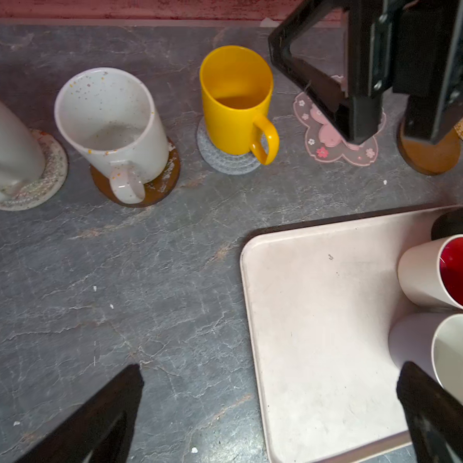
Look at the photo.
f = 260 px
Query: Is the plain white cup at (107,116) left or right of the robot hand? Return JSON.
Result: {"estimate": "left"}
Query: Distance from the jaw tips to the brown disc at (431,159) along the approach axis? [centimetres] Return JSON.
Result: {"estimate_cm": 36.1}
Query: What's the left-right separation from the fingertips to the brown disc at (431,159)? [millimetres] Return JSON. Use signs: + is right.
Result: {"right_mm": 262}
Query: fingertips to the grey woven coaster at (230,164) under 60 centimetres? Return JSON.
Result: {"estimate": true}
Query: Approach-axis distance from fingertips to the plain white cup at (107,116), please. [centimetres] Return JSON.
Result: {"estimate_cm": 27.5}
